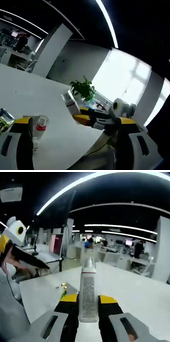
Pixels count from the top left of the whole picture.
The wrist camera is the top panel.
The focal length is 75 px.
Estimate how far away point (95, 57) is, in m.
2.741
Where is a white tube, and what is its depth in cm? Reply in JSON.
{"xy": [71, 103], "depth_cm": 20.3}
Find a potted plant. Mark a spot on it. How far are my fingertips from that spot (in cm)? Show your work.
Where the fingertips would meet: pixel (73, 113), depth ≈ 12.4 cm
Potted plant: pixel (82, 90), depth ≈ 104.8 cm
Forward = object depth - fingertip depth = 104.8 - 12.4 = 92.4 cm
Right of the fingertips ≈ 10.9 cm
Down from the fingertips ≈ 2.7 cm
Distance = √(forward² + right² + down²) = √(92.4² + 10.9² + 2.7²) = 93.1 cm
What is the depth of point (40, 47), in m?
2.728
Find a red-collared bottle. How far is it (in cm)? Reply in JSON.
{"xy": [41, 124], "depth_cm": 21.9}
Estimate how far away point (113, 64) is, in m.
2.335
